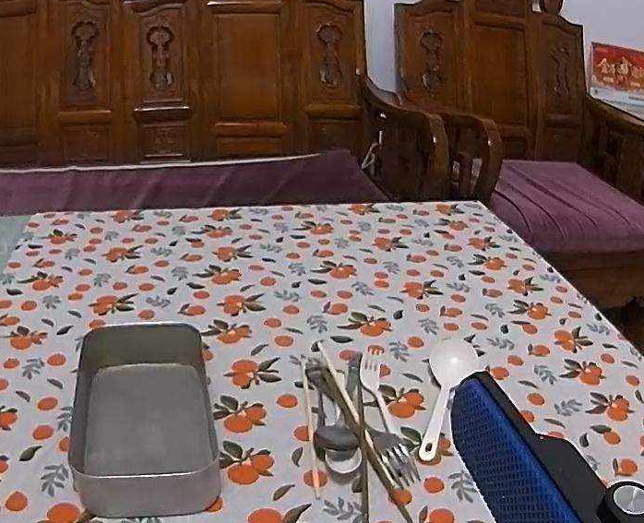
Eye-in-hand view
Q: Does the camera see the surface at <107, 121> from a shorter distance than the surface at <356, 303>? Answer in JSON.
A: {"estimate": false}
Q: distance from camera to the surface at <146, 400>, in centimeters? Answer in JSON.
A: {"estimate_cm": 53.8}
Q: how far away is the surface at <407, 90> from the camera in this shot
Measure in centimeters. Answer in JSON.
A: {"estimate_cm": 165.2}
